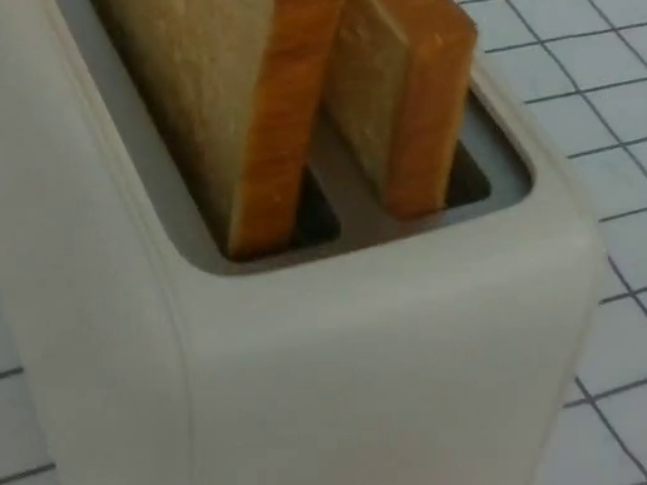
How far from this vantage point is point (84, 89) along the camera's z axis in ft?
0.96

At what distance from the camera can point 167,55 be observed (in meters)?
0.31

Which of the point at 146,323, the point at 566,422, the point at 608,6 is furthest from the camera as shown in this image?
the point at 608,6

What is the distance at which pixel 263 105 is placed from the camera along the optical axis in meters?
0.26

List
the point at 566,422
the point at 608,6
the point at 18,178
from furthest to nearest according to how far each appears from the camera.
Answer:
1. the point at 608,6
2. the point at 566,422
3. the point at 18,178

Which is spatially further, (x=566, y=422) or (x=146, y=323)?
(x=566, y=422)

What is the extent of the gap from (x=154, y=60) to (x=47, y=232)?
0.06 m

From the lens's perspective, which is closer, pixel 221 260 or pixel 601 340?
pixel 221 260

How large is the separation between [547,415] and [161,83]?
5.58 inches

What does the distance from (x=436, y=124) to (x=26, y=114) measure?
0.376ft

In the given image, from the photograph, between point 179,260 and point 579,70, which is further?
point 579,70

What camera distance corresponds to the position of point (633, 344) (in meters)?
0.47

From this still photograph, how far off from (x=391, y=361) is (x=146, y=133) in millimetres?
86

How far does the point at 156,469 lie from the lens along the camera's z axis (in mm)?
265

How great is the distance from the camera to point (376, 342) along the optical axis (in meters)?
0.26

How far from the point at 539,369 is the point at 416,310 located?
0.166ft

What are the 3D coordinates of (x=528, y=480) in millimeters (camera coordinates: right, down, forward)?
(62, 72, 342)

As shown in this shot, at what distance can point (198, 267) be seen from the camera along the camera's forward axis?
259mm

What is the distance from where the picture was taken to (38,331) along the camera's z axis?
363mm

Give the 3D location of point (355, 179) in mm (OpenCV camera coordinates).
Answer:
(8, -16, 286)

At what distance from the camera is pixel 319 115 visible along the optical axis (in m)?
0.30

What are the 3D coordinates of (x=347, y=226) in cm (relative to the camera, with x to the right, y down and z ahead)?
(0.6, -0.4, 27.6)

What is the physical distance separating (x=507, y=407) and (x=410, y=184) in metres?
0.07
